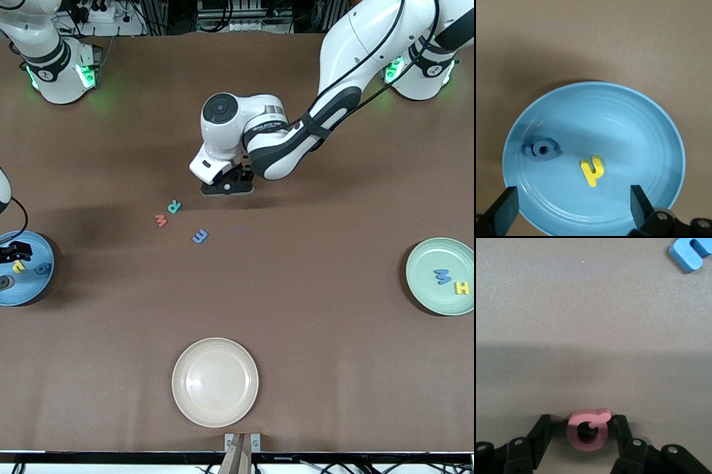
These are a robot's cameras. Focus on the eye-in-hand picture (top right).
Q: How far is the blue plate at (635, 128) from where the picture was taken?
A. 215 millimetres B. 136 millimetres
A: A
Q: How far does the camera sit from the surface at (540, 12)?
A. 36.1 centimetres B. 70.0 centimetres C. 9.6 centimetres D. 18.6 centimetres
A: D
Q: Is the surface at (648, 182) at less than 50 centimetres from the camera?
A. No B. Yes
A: B
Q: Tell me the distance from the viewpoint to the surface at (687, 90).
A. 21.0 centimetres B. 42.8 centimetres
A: A
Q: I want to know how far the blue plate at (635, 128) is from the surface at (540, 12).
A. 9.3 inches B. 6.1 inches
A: B
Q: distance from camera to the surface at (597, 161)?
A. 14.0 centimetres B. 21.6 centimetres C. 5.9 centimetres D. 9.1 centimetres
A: B
